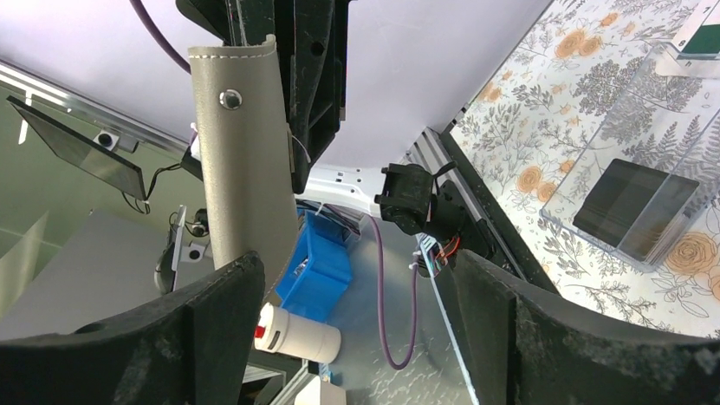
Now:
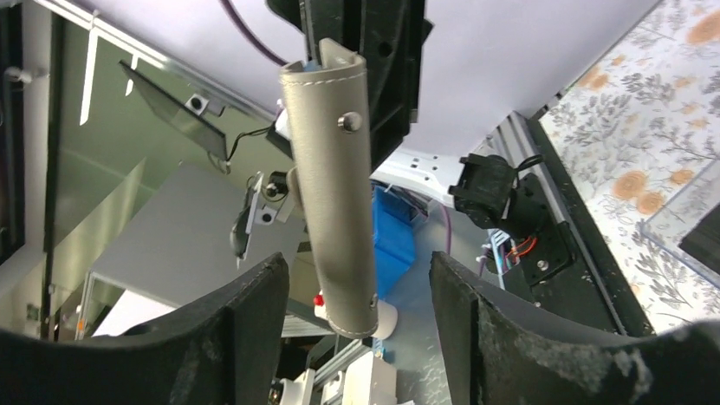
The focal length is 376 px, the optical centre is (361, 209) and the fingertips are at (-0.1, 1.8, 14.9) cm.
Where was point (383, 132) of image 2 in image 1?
[317, 129]
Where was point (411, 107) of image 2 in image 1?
[340, 106]
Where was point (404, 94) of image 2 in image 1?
[334, 92]
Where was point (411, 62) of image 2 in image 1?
[338, 63]
